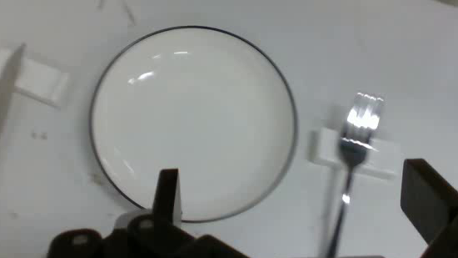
Let me know the depth of the round white plate. Answer in a sentence.
The camera is 46.8 centimeters from the round white plate.
I need the width of the round white plate. Tell me briefly.
Around 18.4 centimeters, I'd say.
